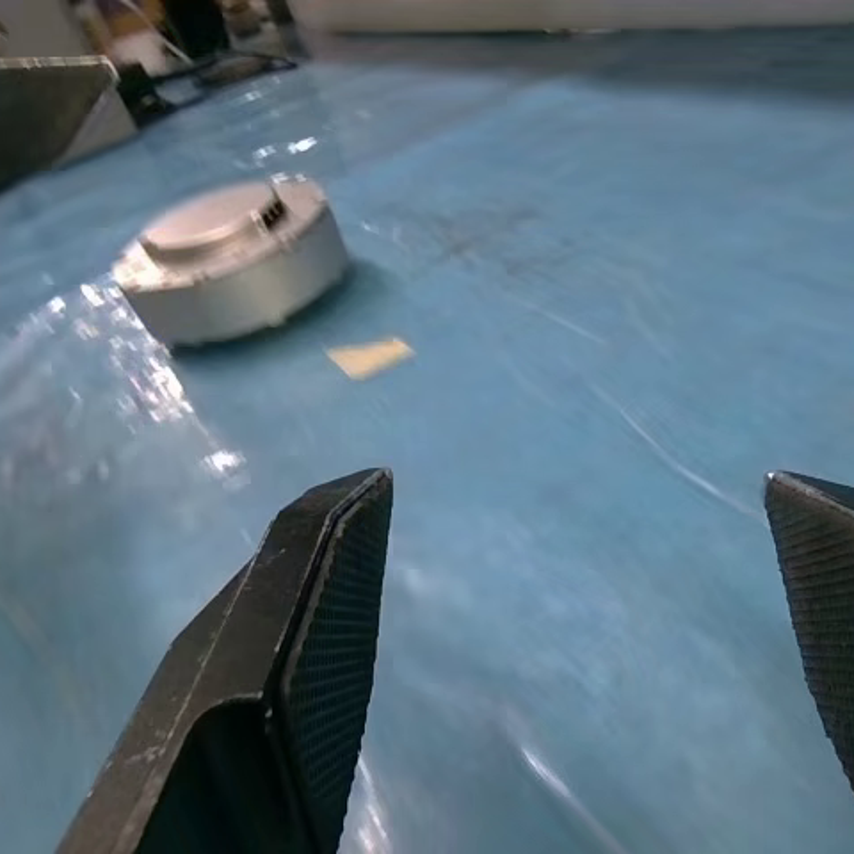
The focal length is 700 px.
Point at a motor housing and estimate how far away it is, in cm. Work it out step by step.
Location: (232, 267)
Edge pixels: (130, 302), (337, 222)
Size in the image = sqrt((337 - 130)^2 + (302 - 222)^2) = 222 px
Real size: about 9.5 cm
Depth = focal length * real size / size in the image = 700 * 9.5 / 222 = 30.0 cm
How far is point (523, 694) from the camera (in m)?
0.15
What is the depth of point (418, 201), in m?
0.41
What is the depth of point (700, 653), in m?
0.14
